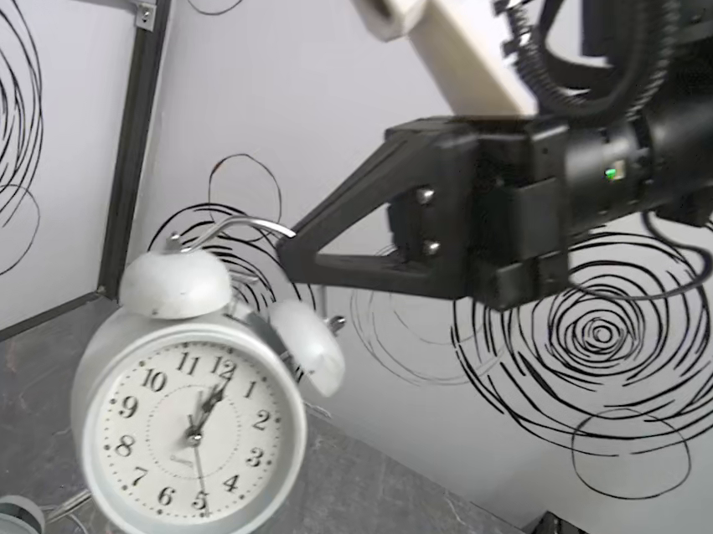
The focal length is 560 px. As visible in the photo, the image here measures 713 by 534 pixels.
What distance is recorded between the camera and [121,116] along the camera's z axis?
79.9 cm

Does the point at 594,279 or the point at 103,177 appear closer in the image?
the point at 594,279

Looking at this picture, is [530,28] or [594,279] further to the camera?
[594,279]

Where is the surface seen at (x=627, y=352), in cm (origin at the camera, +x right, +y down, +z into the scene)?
(29.9, 9.8, 71.7)

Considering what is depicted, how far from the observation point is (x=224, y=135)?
0.799 m

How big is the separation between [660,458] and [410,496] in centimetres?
29.1

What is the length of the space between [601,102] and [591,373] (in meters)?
0.549

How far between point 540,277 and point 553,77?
0.255ft

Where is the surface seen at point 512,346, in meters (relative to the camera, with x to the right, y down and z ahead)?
(0.185, 0.097, 0.749)

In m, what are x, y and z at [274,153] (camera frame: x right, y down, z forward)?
(-0.119, -0.143, 0.783)

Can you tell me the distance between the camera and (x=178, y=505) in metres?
0.243

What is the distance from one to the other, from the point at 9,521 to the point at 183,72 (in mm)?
609

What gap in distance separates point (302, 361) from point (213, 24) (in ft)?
2.144

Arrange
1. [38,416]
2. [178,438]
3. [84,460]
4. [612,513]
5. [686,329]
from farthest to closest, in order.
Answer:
[612,513] > [686,329] > [38,416] > [178,438] > [84,460]

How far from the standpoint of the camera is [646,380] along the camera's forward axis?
2.354 feet

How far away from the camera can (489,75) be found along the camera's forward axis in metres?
0.245

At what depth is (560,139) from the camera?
0.229 m

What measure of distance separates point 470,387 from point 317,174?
33.1 centimetres

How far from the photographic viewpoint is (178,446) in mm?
239

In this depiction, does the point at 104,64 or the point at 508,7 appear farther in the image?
the point at 104,64

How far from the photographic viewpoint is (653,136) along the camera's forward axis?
270 millimetres

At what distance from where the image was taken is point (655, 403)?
720 millimetres

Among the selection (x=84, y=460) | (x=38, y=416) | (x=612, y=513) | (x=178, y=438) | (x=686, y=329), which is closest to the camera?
(x=84, y=460)
